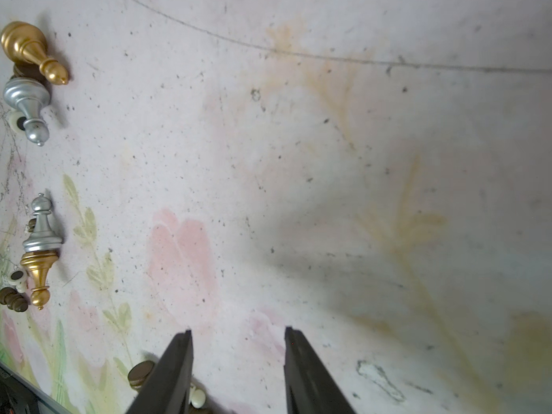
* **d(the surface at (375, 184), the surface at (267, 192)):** 4.1 cm
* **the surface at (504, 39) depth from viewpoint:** 7.8 cm
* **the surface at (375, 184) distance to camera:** 9.7 cm
